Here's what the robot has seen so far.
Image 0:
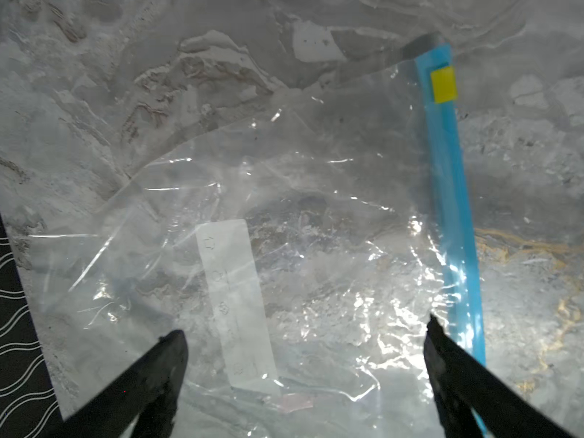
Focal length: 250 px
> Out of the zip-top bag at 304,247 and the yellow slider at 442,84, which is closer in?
The yellow slider is nearer.
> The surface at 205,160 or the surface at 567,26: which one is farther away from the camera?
The surface at 205,160 is the farther one.
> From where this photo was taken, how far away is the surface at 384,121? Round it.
The depth is 13 centimetres.
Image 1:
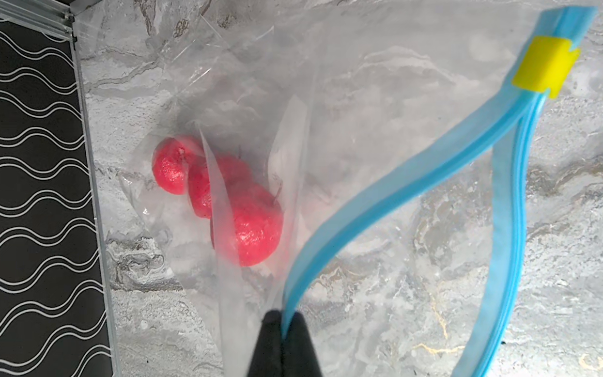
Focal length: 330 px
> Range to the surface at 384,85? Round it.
The surface at 384,85 sits about 30 centimetres away.
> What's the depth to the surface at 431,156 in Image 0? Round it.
About 13 centimetres from the camera.
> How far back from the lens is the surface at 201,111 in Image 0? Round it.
The depth is 18 centimetres.
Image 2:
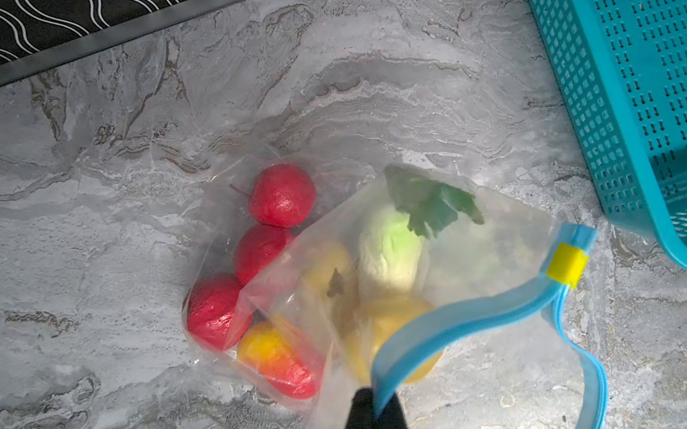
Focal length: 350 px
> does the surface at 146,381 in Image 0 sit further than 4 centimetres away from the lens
yes
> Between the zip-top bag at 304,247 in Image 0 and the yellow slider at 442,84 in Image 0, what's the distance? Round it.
I get 12 centimetres.
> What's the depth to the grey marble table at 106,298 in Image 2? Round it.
It's 37 centimetres away.
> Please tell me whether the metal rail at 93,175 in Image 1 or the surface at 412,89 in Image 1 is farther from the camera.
the metal rail at 93,175 in Image 1
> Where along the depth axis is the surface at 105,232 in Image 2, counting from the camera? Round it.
Close to 38 centimetres.
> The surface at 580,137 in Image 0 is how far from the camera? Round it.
Estimated at 10 centimetres.
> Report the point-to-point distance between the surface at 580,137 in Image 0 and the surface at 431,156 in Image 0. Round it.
I get 6 centimetres.
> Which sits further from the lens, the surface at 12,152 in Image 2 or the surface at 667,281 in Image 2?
The surface at 12,152 in Image 2 lies farther out.
